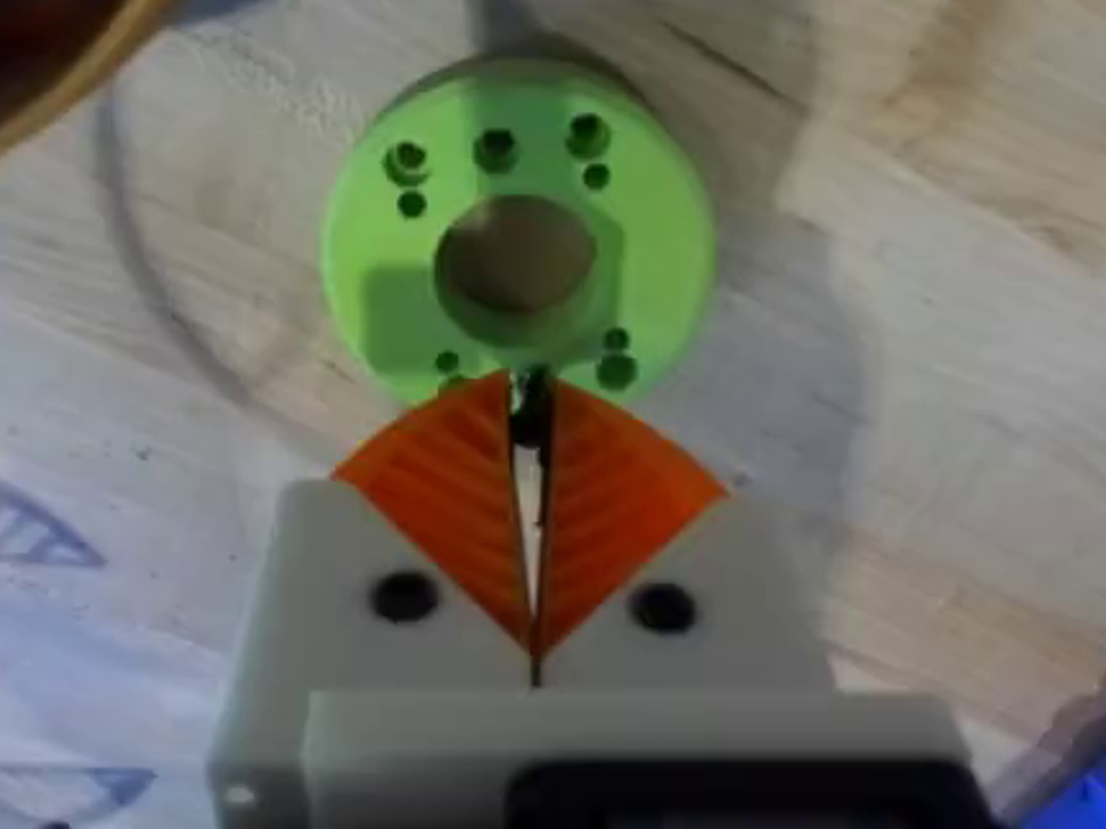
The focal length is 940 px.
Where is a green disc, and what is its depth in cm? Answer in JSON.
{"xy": [518, 236], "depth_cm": 22.4}
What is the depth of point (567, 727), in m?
0.110
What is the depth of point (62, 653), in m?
0.297
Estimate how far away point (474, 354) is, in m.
0.219
